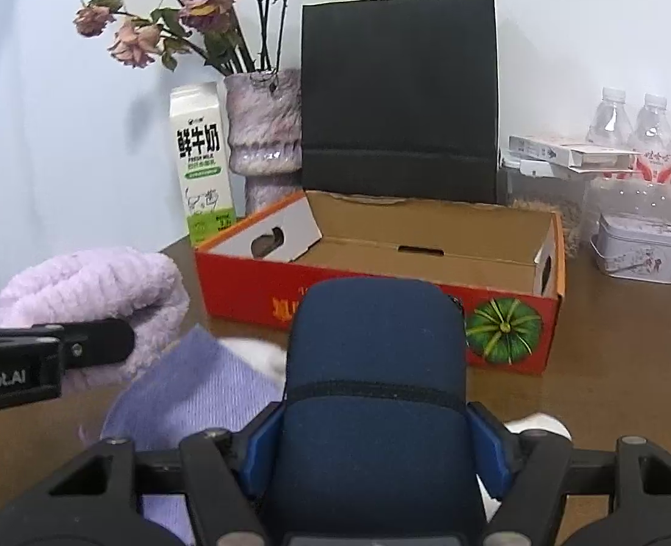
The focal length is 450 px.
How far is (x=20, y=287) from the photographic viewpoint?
0.168 meters

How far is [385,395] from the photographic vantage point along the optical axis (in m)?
0.126

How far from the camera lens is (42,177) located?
3.279 ft

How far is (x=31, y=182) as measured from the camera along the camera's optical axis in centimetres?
102.9

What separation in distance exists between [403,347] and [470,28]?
0.447 m

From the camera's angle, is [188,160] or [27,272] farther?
[188,160]

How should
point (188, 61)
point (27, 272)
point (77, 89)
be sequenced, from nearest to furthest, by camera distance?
point (27, 272), point (188, 61), point (77, 89)

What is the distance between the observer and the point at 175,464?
0.285 feet

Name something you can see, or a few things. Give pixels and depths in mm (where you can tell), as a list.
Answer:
- navy blue case (375, 383): 129 mm
- box (509, 328): 312 mm
- purple knitted pouch (192, 395): 247 mm
- white cloth (540, 423)
- tin (640, 249): 443 mm
- towel (95, 291): 177 mm

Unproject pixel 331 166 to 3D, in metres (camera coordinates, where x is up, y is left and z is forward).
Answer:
(0.139, 0.006, 0.586)

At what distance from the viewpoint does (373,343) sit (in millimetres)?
142

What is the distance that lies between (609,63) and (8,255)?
1646 millimetres

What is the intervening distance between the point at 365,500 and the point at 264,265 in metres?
0.296

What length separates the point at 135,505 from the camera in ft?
0.215

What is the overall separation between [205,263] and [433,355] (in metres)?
0.318

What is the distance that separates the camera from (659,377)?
0.295 m

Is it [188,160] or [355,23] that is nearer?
[355,23]

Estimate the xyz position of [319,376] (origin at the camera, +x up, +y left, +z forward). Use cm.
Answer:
(-3.1, 0.5, 13.4)
